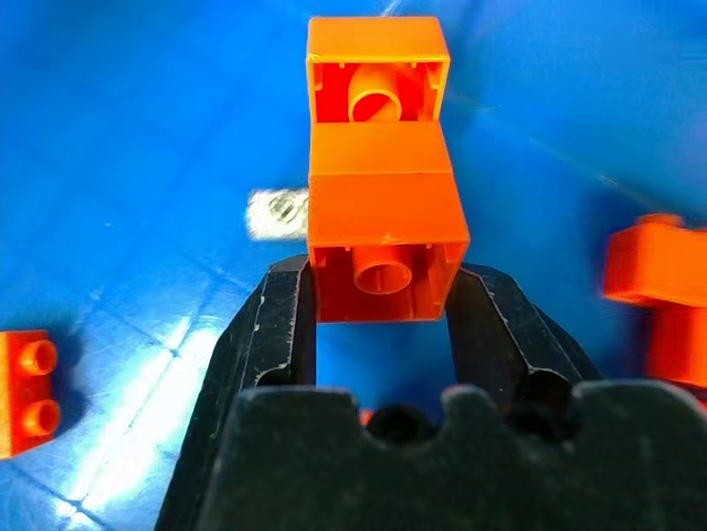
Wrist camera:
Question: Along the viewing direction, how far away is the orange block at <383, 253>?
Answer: About 9.4 centimeters.

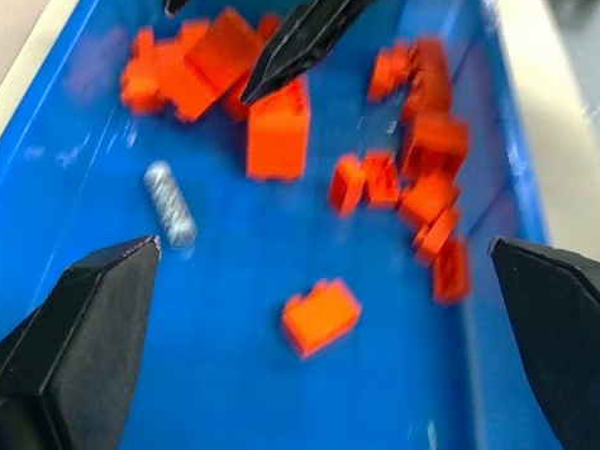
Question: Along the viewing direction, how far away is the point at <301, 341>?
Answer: About 21.3 centimeters.

